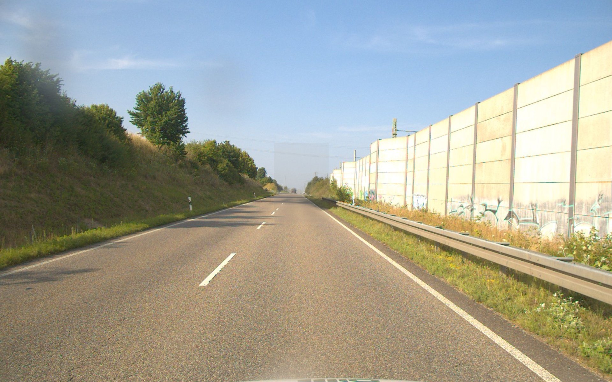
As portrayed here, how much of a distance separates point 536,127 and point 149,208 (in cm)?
2194

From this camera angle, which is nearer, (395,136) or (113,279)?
(113,279)

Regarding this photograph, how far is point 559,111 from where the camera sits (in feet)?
60.0

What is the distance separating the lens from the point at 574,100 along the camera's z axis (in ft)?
57.0

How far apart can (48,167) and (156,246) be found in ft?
39.8

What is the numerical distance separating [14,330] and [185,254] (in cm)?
689

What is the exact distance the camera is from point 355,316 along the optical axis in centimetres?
635

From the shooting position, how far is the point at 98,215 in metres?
23.0

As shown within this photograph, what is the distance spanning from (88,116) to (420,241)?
1010 inches

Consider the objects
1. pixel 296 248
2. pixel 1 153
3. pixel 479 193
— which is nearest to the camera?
pixel 296 248

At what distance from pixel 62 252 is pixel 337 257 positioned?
6430 mm

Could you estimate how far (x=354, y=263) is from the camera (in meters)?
11.2

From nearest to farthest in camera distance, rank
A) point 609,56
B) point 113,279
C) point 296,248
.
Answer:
1. point 113,279
2. point 296,248
3. point 609,56

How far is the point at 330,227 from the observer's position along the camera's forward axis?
892 inches

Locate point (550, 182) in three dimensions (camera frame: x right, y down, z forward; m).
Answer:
(8.74, -0.18, 18.75)

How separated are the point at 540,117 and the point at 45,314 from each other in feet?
60.8

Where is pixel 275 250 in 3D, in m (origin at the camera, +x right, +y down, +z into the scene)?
(-0.94, 1.58, 13.64)

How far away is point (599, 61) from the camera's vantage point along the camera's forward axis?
627 inches

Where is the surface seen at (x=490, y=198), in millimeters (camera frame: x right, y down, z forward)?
(8590, 503, 24703)

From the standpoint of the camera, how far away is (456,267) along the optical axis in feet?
33.1

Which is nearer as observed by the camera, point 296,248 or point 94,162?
point 296,248

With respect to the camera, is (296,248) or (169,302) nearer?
(169,302)

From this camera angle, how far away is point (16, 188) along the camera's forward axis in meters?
19.4
